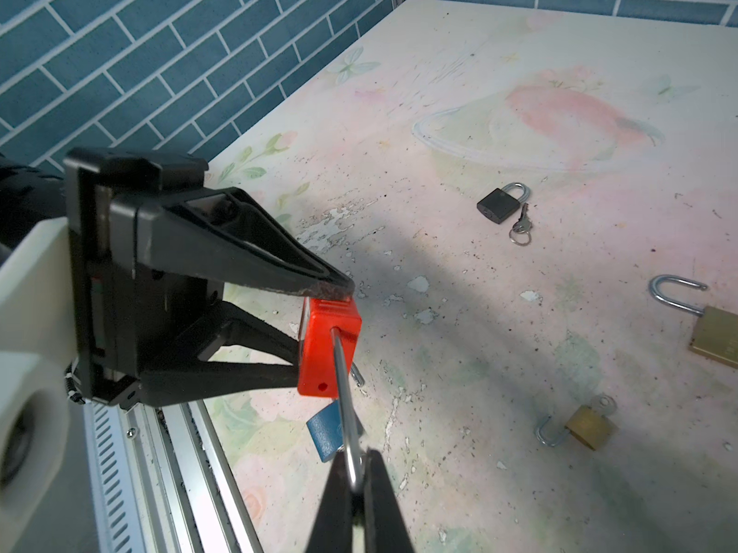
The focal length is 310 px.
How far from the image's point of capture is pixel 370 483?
7.5 cm

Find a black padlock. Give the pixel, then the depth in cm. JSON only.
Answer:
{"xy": [500, 203], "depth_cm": 33.7}

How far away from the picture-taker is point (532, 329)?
27.4cm

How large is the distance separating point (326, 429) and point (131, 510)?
21.7 cm

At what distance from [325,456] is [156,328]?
183 mm

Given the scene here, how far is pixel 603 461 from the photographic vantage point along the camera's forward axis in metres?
0.217

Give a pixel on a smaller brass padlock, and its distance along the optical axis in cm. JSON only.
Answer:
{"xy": [589, 426], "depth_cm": 22.1}

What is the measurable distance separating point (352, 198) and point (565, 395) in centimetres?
30.8

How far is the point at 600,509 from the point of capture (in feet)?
0.673

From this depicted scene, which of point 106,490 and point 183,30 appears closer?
point 106,490

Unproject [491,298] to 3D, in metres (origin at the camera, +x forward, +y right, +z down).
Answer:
(0.298, 0.114, 0.020)

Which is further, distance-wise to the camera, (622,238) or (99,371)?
(622,238)

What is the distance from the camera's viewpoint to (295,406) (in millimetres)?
296

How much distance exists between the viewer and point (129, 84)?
50.9 centimetres

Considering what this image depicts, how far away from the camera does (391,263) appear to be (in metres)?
0.349

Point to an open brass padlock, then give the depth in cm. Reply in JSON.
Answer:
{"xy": [723, 338], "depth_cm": 22.9}

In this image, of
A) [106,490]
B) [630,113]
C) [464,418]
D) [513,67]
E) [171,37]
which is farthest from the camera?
[171,37]

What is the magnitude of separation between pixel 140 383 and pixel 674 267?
380 mm

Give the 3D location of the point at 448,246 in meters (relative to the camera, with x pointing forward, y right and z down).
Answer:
(0.341, 0.085, -0.029)

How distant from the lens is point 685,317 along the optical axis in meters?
0.250
